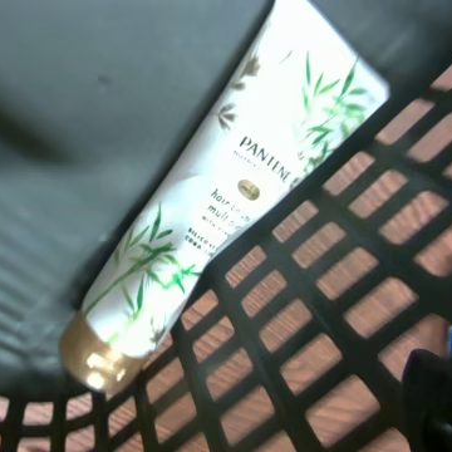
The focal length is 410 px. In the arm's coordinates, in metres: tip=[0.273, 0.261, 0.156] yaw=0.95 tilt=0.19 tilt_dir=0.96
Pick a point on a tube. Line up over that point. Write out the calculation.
Tube: pixel (301, 94)
Spot straight below the gripper: (130, 179)
Offset right in the picture ≈ 0.080 m
Offset up in the picture ≈ 0.045 m
Picture right, in the arm's axes = (cos(yaw), sin(yaw)) = (cos(0.95), sin(0.95)) = (0.582, 0.813)
Picture up, in the arm's axes = (-sin(yaw), cos(yaw)) = (-0.813, 0.582)
Move = offset right × picture right + offset up × picture up = 0.080 × (0.582, 0.813) + 0.045 × (-0.813, 0.582) = (0.010, 0.091) m
New position = tip + move = (0.273, 0.261) + (0.010, 0.091) = (0.283, 0.352) m
Length of the move = √(0.010² + 0.091²) = 0.092 m
Lined up before moving (within 0.02 m)? 0.092 ≥ 0.02, so no
